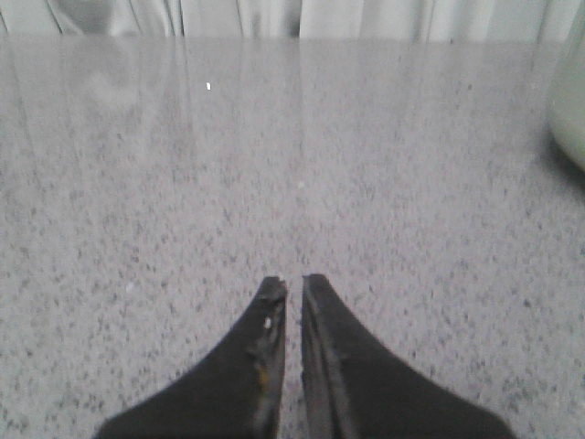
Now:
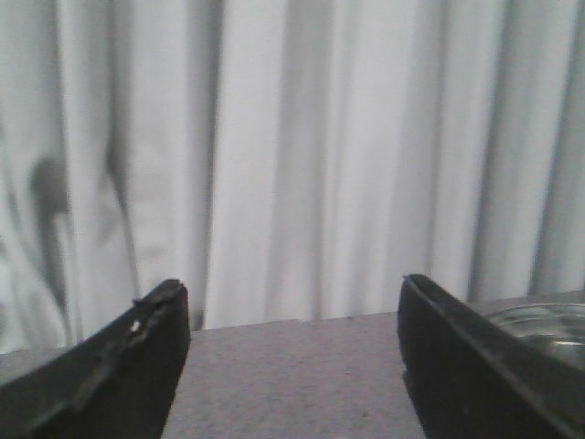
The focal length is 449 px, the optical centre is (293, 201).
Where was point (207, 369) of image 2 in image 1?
[304, 54]
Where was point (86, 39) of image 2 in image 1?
out of view
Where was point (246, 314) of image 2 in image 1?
[341, 24]
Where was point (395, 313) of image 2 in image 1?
[503, 38]
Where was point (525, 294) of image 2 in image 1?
out of view
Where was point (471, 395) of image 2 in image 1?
on the gripper
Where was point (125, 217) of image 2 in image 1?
out of view
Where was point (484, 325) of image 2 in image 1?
on the gripper
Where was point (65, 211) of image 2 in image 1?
out of view
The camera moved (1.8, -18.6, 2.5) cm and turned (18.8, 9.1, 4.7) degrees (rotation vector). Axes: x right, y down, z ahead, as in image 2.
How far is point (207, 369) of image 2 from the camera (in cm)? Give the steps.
Match in image 1: (304, 54)
Lens distortion: small
With the camera's turn undone = (304, 54) rotated by (-18.8, -9.1, -4.7) degrees = (227, 208)
Disparity in y = 208 - 369 = -161 px
Pixels from centre = 208 - 201 = 7 px
Depth = (focal length · move down - pixels from centre · move ahead) / disparity = (449 · (-18.6) - 7 · 2.5) / (-161) = (-8351.4 - 17.5) / (-161) = -8368.9 / (-161) = 52.0 cm
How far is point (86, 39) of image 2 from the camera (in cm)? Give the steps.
Match in image 1: out of view, so can't triangulate
Depth ≈ 49.9 cm
